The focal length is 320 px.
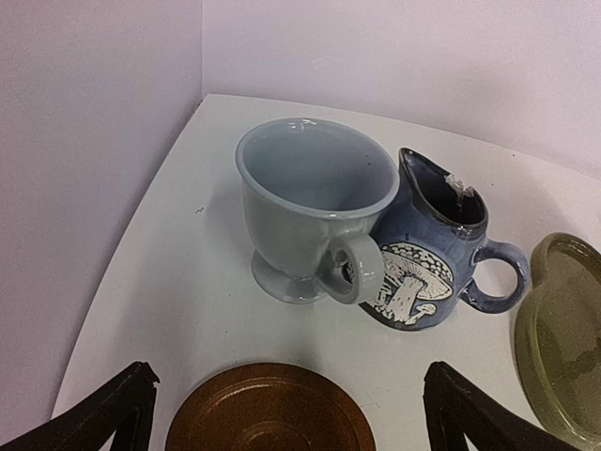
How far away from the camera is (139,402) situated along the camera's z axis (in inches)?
3.19

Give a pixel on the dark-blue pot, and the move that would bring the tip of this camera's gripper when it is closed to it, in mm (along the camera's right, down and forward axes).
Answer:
(427, 255), offset (77, -33, 77)

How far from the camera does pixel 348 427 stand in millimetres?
147

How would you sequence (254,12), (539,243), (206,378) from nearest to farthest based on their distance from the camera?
(206,378)
(539,243)
(254,12)

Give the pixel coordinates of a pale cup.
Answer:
(304, 201)

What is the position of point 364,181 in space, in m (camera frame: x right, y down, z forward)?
(0.044, -0.023, 0.188)

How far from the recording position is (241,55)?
1.305 ft

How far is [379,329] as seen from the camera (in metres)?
0.203

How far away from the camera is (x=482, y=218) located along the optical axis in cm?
16.8

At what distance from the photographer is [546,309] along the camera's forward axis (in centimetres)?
21.6

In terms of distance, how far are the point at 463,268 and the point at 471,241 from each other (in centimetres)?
1.9

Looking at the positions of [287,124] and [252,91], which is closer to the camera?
[287,124]

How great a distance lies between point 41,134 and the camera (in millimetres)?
129

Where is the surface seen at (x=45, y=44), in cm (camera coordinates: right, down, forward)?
(-12.5, -8.9, 11.3)

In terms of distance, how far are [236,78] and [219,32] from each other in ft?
0.238

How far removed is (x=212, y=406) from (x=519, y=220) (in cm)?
36.3

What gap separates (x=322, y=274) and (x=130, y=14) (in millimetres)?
233

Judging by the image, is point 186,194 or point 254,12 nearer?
point 186,194

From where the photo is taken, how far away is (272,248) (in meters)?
0.169
